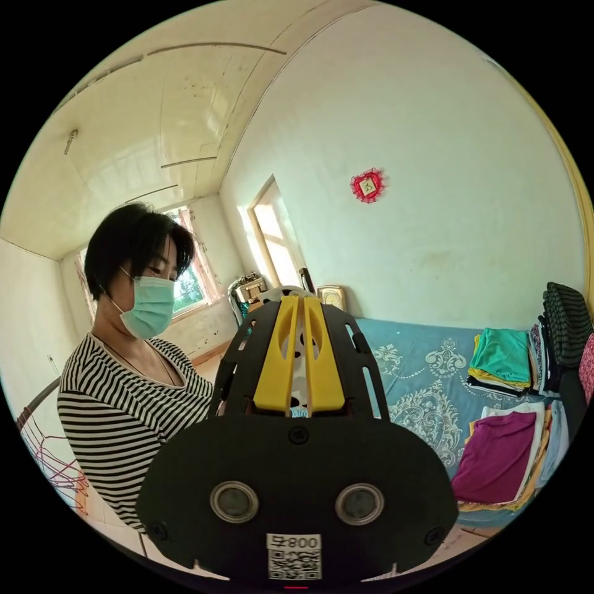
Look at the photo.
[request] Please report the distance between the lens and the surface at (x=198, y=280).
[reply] about 4364 mm
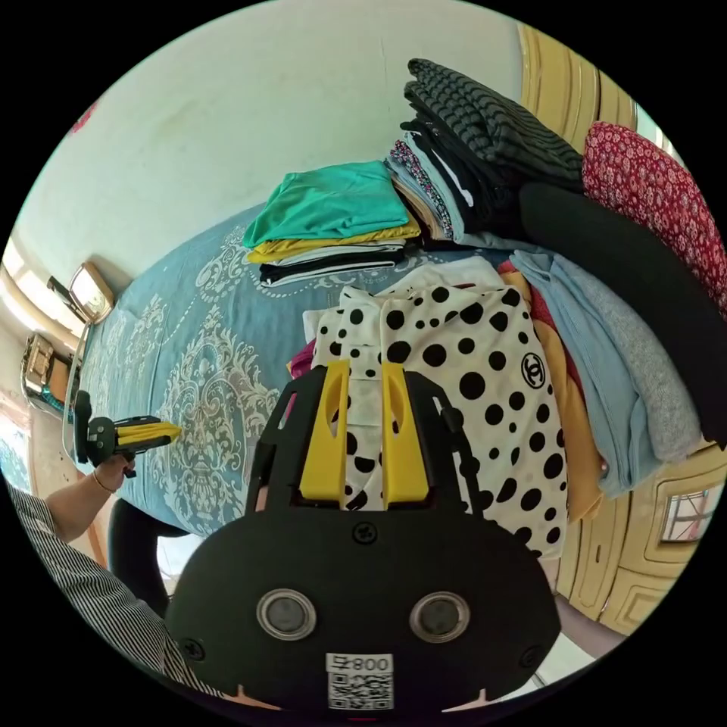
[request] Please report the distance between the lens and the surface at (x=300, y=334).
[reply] about 490 mm
